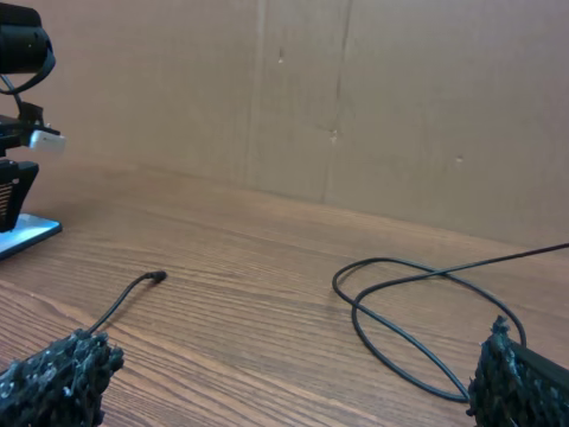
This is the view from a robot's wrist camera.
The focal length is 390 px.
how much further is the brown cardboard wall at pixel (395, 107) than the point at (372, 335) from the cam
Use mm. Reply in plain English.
From the viewpoint, the brown cardboard wall at pixel (395, 107) is farther than the point at (372, 335) by approximately 194 mm.
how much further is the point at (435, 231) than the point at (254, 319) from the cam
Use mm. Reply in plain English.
From the viewpoint, the point at (435, 231) is farther than the point at (254, 319) by approximately 208 mm.
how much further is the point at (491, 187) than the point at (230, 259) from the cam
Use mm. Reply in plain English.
From the viewpoint, the point at (491, 187) is farther than the point at (230, 259) by approximately 76 mm.
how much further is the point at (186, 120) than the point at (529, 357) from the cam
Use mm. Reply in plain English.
From the viewpoint, the point at (186, 120) is farther than the point at (529, 357) by approximately 628 mm.
